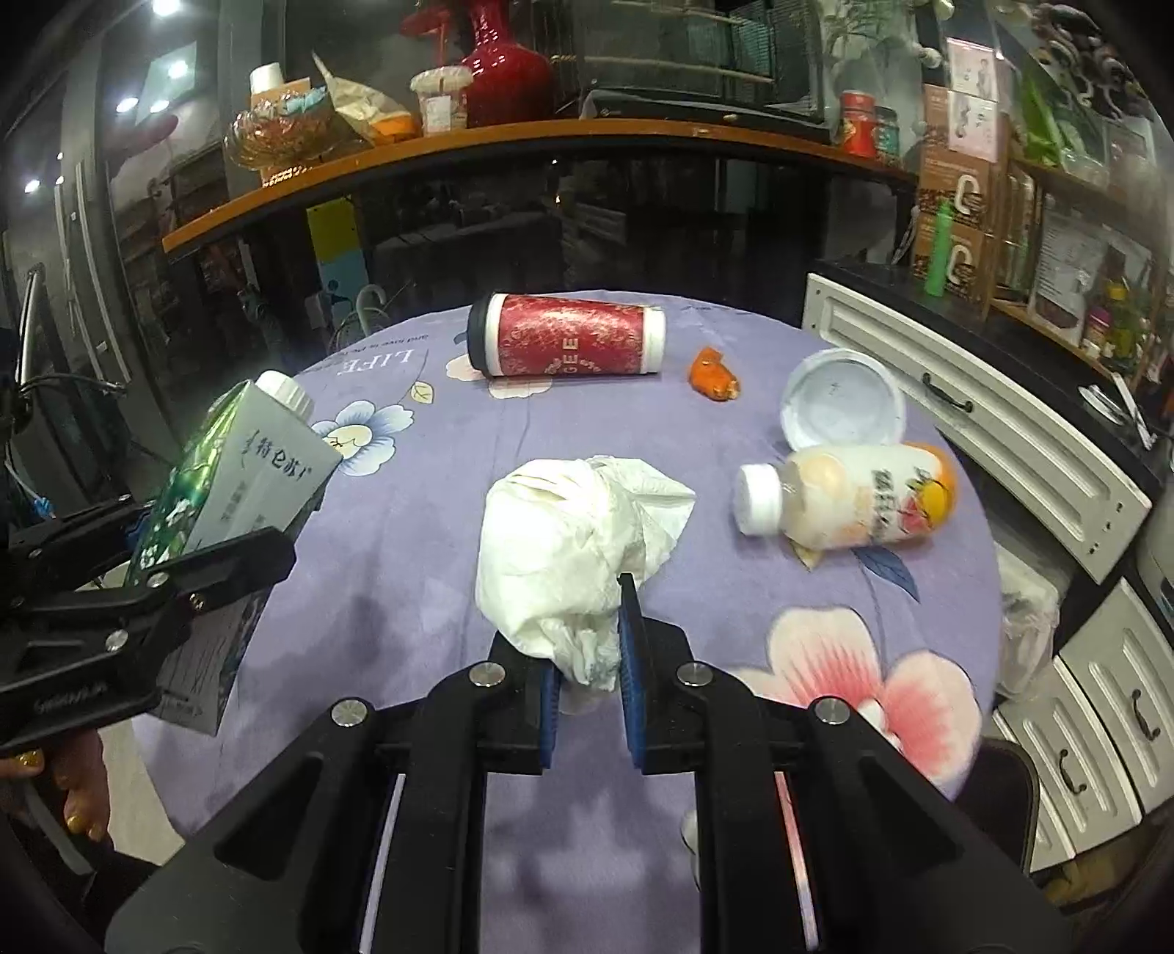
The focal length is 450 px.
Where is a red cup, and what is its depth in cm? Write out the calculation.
Position in the image: (569, 338)
Edge pixels: (466, 335), (664, 341)
Size in pixels = sqrt((664 - 466)**2 + (341 - 335)**2) = 198 px
Real size ~ 18.2 cm
Distance = focal length * real size / size in pixels = 450 * 18.2 / 198 = 41.4 cm
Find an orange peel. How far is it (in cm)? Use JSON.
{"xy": [714, 374], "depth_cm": 39.1}
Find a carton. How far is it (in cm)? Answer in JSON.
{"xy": [243, 478], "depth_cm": 10.9}
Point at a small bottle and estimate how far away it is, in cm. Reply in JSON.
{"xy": [843, 500], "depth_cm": 21.1}
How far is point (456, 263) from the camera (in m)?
1.528
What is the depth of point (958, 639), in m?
0.179
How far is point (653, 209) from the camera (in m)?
1.471
